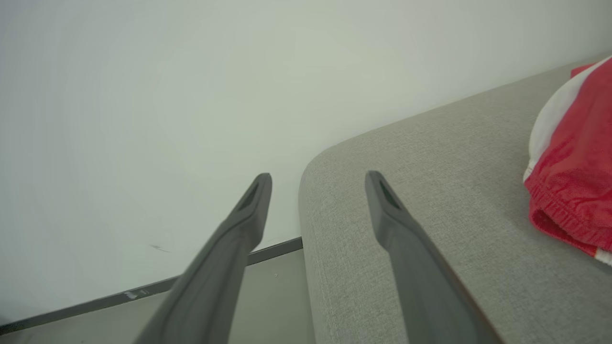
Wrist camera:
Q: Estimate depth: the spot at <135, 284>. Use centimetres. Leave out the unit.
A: 71.5
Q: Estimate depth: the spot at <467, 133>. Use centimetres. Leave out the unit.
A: 27.9
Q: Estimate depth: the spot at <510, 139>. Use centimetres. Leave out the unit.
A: 24.6
